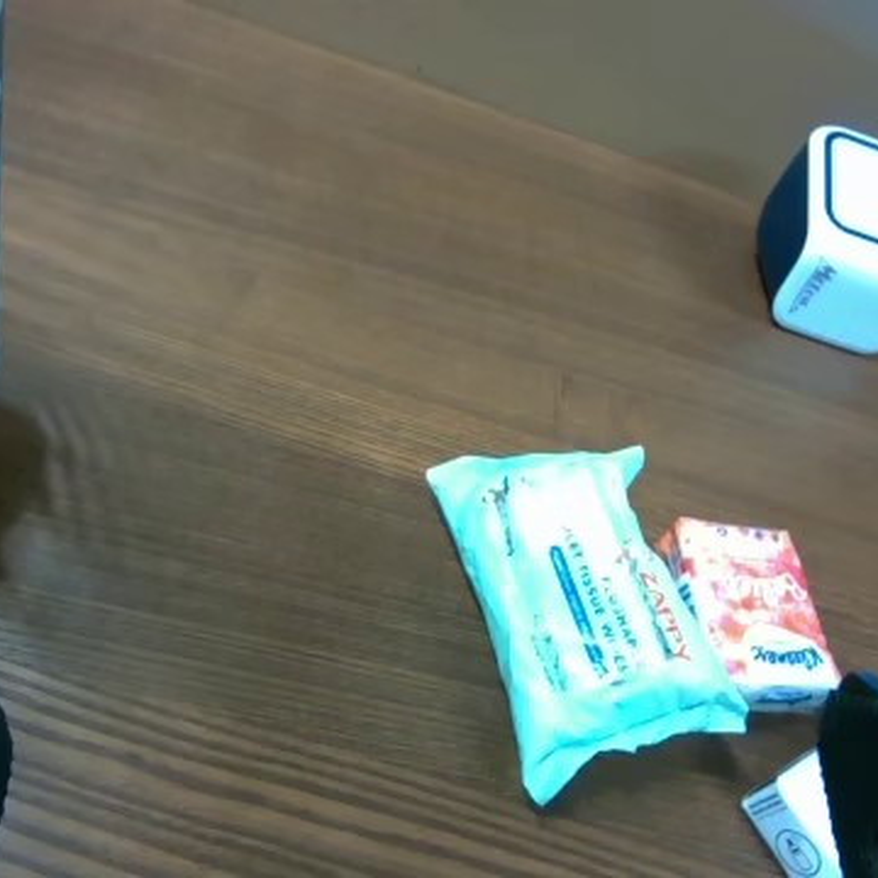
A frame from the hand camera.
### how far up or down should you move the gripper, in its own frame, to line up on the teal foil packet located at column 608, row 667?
The gripper should go 10.9 cm down.

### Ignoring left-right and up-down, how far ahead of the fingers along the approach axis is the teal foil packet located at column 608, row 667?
13.0 cm or so.

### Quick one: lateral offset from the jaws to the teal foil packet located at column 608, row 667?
That's 6.3 cm to the right.

